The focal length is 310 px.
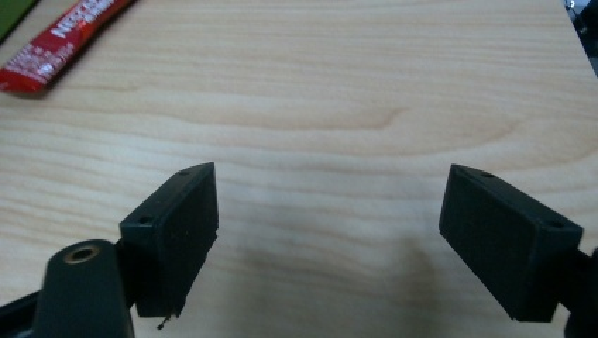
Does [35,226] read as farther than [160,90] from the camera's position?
No

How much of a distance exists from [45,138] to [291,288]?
0.453ft

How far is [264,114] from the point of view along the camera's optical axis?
147mm

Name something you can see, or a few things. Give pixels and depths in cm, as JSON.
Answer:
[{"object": "sachet", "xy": [57, 42], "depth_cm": 16.4}]

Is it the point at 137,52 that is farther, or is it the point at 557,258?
the point at 137,52

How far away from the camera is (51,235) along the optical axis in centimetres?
12.2

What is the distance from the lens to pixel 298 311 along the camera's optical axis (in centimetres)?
10.4

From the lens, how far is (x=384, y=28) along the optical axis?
17.3 centimetres

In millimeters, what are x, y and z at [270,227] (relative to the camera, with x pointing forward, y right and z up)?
(119, -11, -23)

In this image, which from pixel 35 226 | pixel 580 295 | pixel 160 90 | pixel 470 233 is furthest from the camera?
pixel 160 90

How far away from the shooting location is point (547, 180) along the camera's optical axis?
12.3 cm

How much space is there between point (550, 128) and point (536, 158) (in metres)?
0.019

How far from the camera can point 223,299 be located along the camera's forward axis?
0.108 metres

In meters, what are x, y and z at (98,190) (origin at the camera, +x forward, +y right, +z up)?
(0.131, -0.086, -0.010)

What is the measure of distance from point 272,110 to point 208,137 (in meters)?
0.033

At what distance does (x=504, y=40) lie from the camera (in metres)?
0.164

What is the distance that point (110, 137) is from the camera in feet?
0.477

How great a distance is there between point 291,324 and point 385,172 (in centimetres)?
6.9
